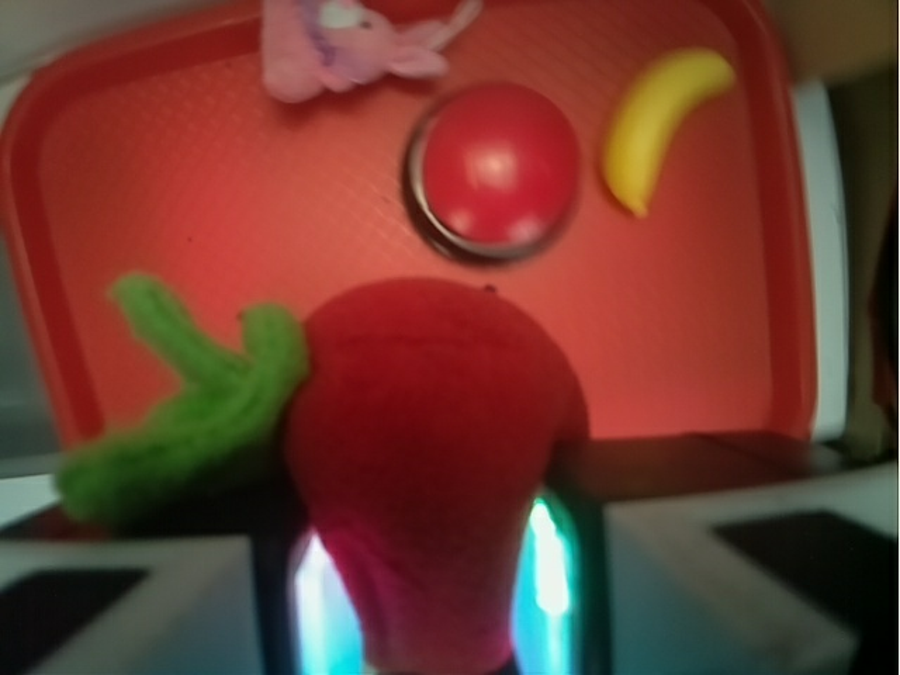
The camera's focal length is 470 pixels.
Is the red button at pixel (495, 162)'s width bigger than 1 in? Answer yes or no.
yes

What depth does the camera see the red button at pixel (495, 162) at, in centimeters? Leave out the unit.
19

